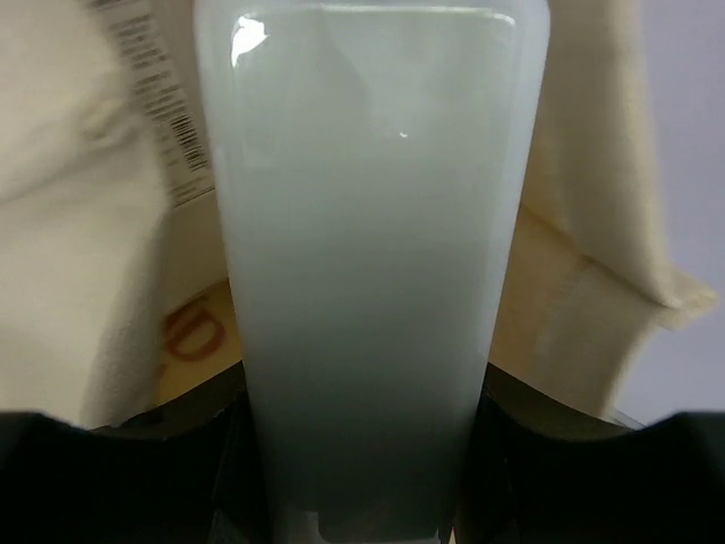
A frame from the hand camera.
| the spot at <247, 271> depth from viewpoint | 6.8 cm |
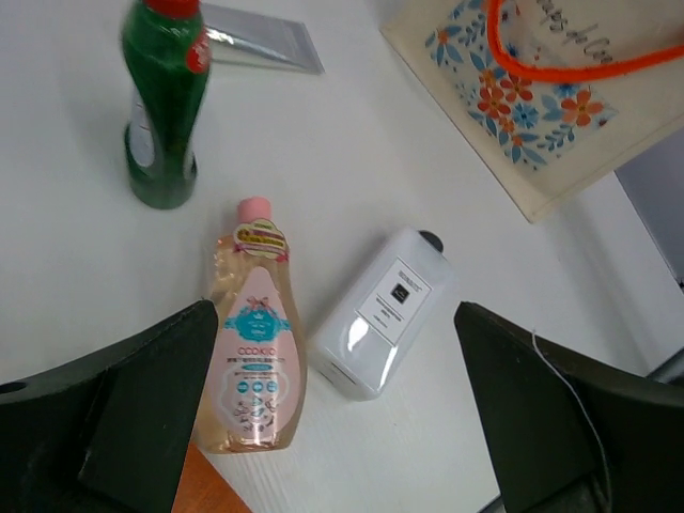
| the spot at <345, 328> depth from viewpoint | 35.1 cm |
